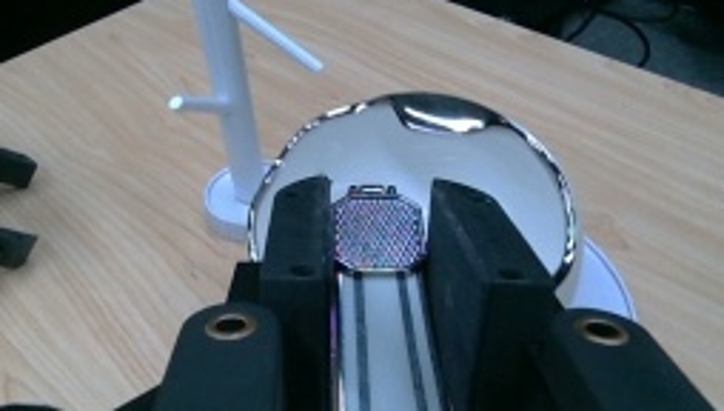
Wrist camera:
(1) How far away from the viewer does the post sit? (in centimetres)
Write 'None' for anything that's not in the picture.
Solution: 29.4 centimetres
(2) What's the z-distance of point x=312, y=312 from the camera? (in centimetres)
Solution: 7.7 centimetres
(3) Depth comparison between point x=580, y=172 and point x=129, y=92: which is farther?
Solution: point x=129, y=92
